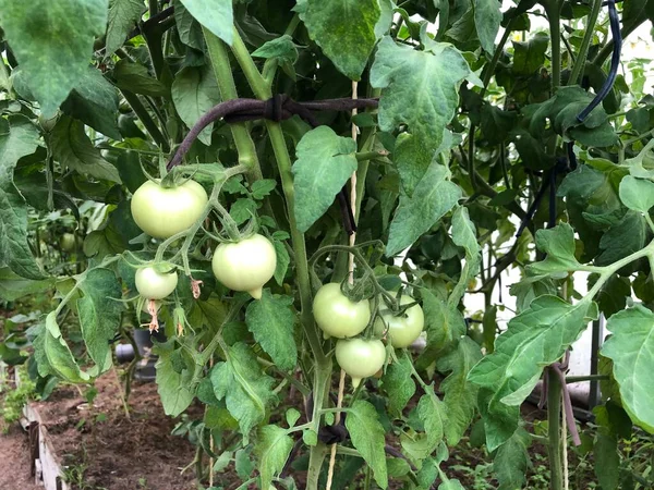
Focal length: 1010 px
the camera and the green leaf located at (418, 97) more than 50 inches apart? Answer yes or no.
no
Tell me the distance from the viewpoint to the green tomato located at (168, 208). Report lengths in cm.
80.9 centimeters
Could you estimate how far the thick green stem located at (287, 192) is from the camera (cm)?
91.4 centimeters
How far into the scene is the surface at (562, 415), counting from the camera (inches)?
51.7 inches
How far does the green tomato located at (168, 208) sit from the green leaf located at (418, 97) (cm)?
21.6 centimeters
